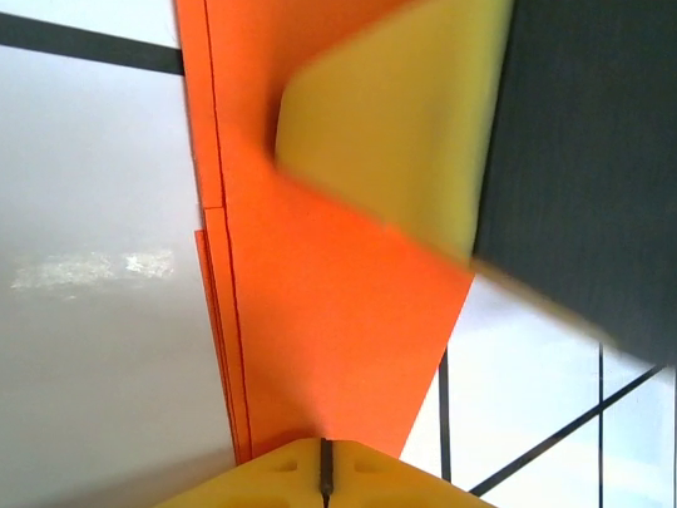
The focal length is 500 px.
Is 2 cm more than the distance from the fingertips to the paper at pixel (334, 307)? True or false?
false
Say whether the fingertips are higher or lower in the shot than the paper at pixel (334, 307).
lower
